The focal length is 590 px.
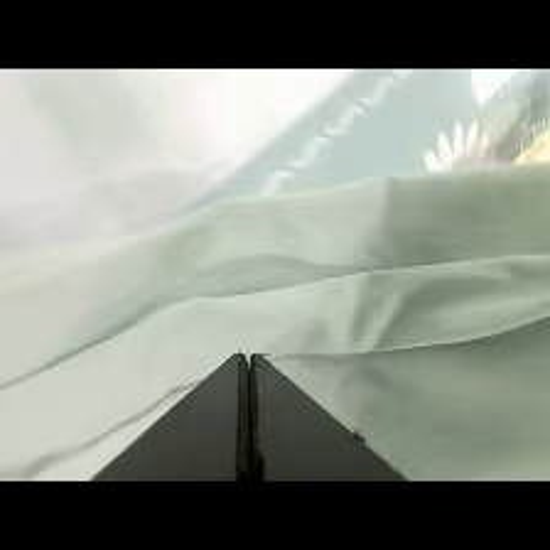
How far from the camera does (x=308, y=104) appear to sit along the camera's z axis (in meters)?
0.34

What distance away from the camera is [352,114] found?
36.1 centimetres

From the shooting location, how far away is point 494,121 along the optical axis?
46.4 cm

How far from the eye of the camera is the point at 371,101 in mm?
371

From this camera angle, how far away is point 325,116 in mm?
348

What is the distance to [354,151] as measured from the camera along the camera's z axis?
1.207ft

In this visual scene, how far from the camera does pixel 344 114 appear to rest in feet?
1.17

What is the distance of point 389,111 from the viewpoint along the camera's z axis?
383 millimetres
